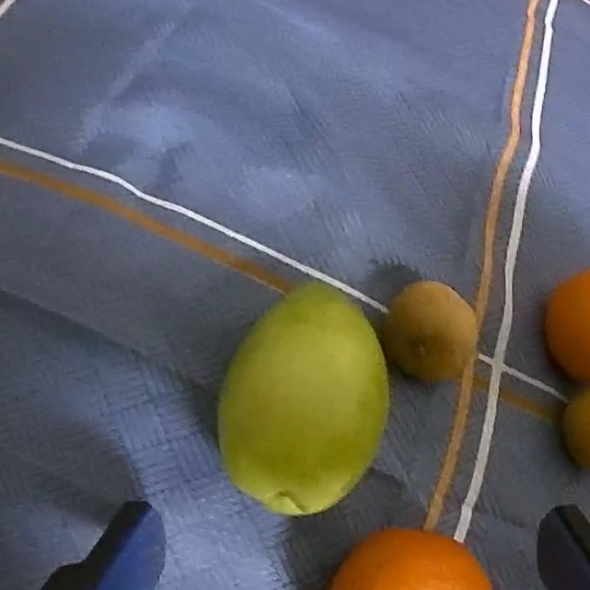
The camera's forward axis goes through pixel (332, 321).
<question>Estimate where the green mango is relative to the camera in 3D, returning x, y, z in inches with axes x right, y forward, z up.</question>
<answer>(-0.3, 4.4, -0.4)</answer>
